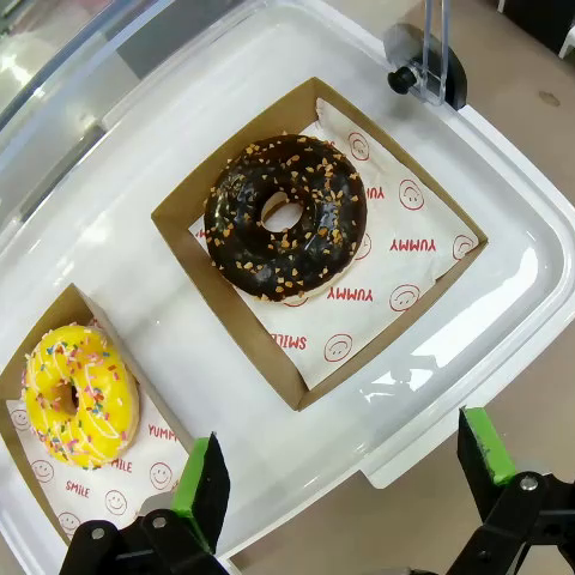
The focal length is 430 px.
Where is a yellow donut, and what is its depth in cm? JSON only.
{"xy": [74, 359], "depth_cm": 23.0}
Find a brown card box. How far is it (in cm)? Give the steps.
Location: (292, 113)
Edges: (220, 320), (407, 153)
Span in pixels = sqrt((407 - 220)^2 + (320 - 153)^2) = 251 px
True span: about 13.3 cm
Distance = focal length * true span / span in pixels = 430 * 13.3 / 251 = 22.8 cm
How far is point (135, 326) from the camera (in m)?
0.266
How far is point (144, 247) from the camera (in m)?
0.272
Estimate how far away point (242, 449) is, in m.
0.243
